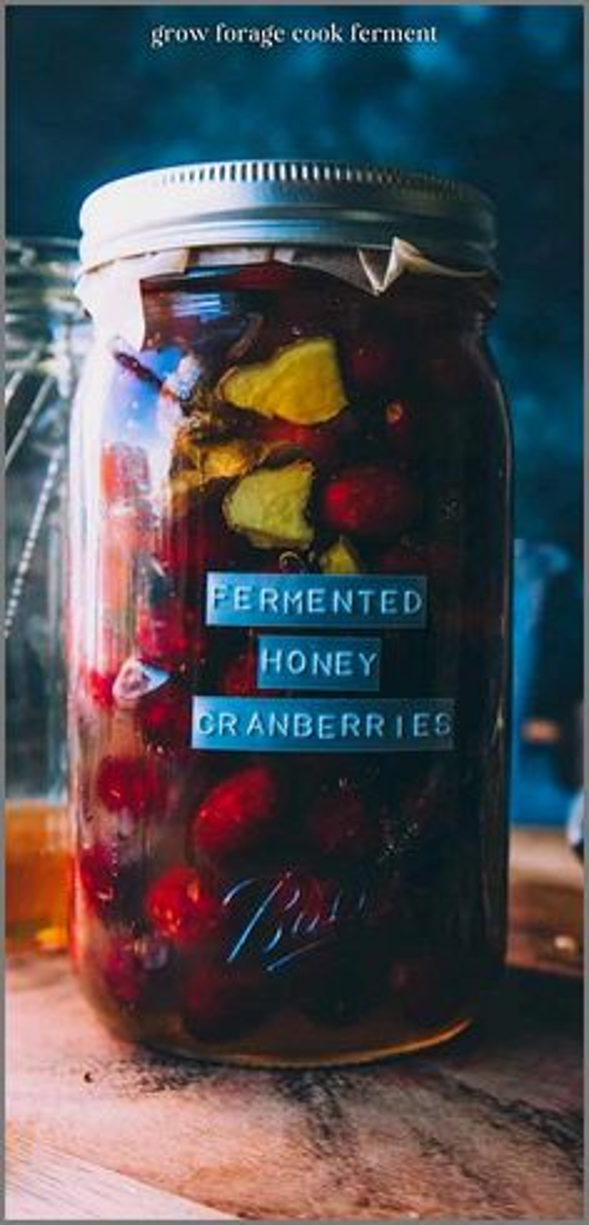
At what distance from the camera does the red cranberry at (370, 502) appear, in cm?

47.4

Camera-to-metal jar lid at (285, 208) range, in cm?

47.9

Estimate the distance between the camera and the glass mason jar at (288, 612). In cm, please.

47.1

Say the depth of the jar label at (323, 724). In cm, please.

47.4

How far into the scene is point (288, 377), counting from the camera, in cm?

47.2

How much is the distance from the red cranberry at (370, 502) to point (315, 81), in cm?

12.5

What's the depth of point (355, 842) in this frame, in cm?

47.8

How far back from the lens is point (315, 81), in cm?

54.5

